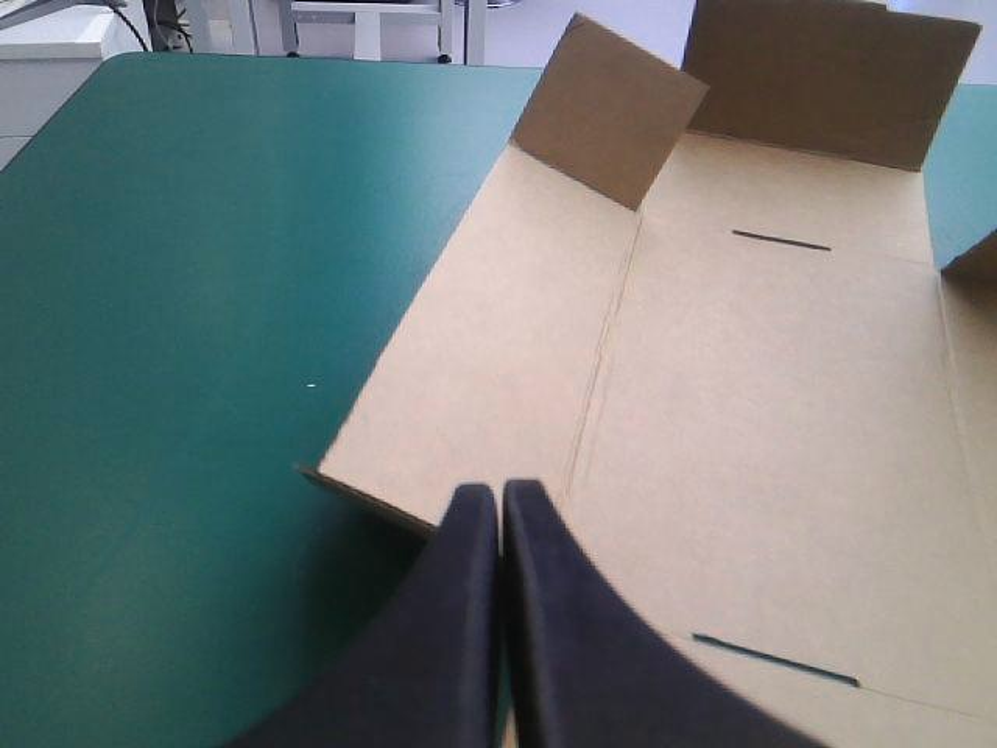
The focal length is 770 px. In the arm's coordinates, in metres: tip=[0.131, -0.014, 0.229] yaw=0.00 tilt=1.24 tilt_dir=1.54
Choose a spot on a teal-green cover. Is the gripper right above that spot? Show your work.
Teal-green cover: pixel (189, 312)
Going straight down, the gripper lands: below the image
Offset right in the image ≈ -0.154 m
Offset up in the image ≈ 0.270 m
Image right, in the arm's axes = (cos(yaw), sin(yaw)) = (cos(0.00), sin(0.00)) = (1.000, 0.000)
Image up, in the arm's axes = (-sin(yaw), cos(yaw)) = (0.000, 1.000)
Move = offset right × image right + offset up × image up = -0.154 × (1.000, 0.000) + 0.270 × (0.000, 1.000) = (-0.154, 0.270) m
Goal = tip + move = (0.131, -0.014) + (-0.154, 0.270) = (-0.023, 0.256) m
Distance to move = √((-0.154)² + 0.270²) = 0.311 m
Lined up (within 0.02 m)? 0.311 ≥ 0.02, so no
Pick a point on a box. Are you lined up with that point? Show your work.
Box: pixel (748, 423)
Going straight down, the gripper lands: below the image
Offset right in the image ≈ 0.121 m
Offset up in the image ≈ 0.158 m
Image right, in the arm's axes = (cos(yaw), sin(yaw)) = (cos(0.00), sin(0.00)) = (1.000, 0.000)
Image up, in the arm's axes = (-sin(yaw), cos(yaw)) = (0.000, 1.000)
Move = offset right × image right + offset up × image up = 0.121 × (1.000, 0.000) + 0.158 × (0.000, 1.000) = (0.121, 0.158) m
Goal = tip + move = (0.131, -0.014) + (0.121, 0.158) = (0.252, 0.144) m
Distance to move = √(0.121² + 0.158²) = 0.199 m
Lined up (within 0.02 m)? 0.199 ≥ 0.02, so no
